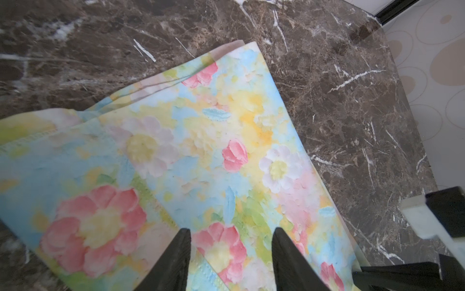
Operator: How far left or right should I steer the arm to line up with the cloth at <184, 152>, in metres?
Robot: Left: 0.041 metres.
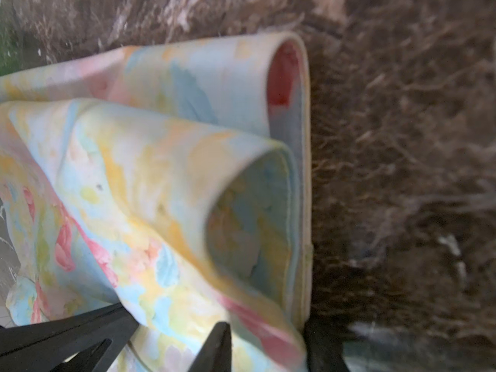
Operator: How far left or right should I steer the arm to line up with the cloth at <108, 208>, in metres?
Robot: Left: 0.061 metres.
